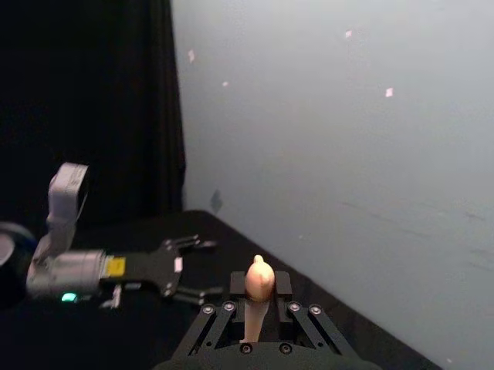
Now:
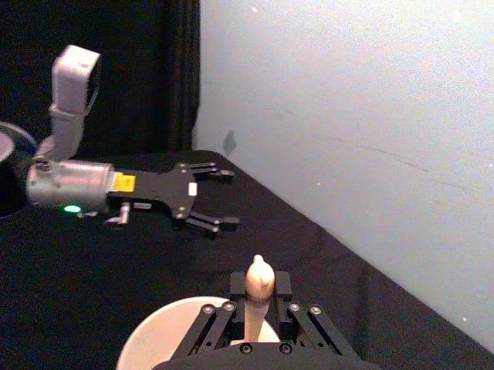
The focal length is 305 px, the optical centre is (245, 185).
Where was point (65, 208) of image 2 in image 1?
[61, 297]
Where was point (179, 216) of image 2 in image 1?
[167, 293]
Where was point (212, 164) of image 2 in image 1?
[195, 237]
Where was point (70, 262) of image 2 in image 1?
[68, 345]
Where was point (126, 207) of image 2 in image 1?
[118, 290]
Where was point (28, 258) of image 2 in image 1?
[26, 347]
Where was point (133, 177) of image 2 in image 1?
[123, 260]
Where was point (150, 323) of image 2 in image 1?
out of view
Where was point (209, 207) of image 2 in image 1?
[200, 270]
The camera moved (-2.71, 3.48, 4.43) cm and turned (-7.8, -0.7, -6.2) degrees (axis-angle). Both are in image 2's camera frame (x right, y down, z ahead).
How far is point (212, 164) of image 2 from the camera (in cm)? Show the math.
Same point in image 1: (195, 237)
Lens distortion: small
Without the rotation = (195, 237) rotated by (7.8, 0.7, 6.2) degrees = (196, 190)
Disparity in y = 190 - 164 = 26 px
Pixels from centre = 190 - 185 = 5 px
Depth = (focal length * move down - pixels from centre * move ahead) / disparity = (305 * 3.48 - 5 * 4.43) / 26 = (1061.4 - 22.15) / 26 = 1039.25 / 26 = 40.0 cm
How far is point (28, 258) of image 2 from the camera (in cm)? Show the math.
Same point in image 1: (26, 347)
Lens distortion: small
Without the rotation = (26, 347) rotated by (7.8, 0.7, 6.2) degrees = (30, 274)
Disparity in y = 274 - 258 = 16 px
Pixels from centre = 274 - 185 = 89 px
Depth = (focal length * move down - pixels from centre * move ahead) / disparity = (305 * 3.48 - 89 * 4.43) / 16 = (1061.4 - 394.27) / 16 = 667.13 / 16 = 41.7 cm
